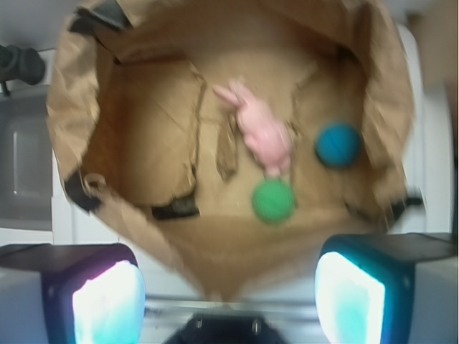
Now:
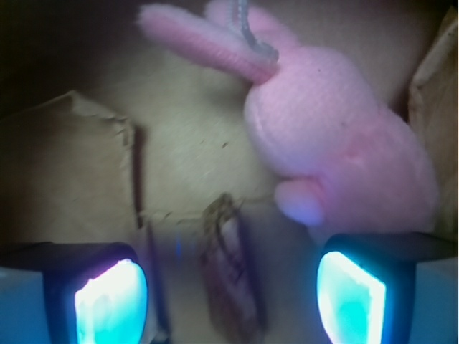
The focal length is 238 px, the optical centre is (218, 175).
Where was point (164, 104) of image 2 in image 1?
[216, 76]
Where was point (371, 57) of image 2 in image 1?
[293, 76]
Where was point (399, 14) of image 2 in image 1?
[307, 63]
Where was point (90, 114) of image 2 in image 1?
[194, 71]
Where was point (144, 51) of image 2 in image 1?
[213, 54]
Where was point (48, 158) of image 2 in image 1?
[162, 85]
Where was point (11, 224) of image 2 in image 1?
[131, 111]
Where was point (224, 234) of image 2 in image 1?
[231, 119]
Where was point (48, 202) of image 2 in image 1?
[156, 104]
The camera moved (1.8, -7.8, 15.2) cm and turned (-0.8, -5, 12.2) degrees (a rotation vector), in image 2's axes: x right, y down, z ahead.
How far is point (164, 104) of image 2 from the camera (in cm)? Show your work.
Match in image 1: (216, 76)
Lens distortion: small
Corrected for the turn = (216, 76) rotated by (0.8, 5, -12.2) degrees = (215, 73)
Disparity in x = 215 - 164 = 51 px
Pixels from centre = 215 - 218 = -3 px
Depth = (focal length × move right - pixels from centre × move ahead) / disparity = (238 × 1.8 - (-3) × 15.2) / 51 = (428.4 - (-45.6)) / 51 = 474 / 51 = 9.3 cm
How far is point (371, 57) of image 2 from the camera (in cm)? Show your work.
Match in image 1: (293, 76)
Lens distortion: too large to triangulate
Depth by eye ≈ 8.1 cm
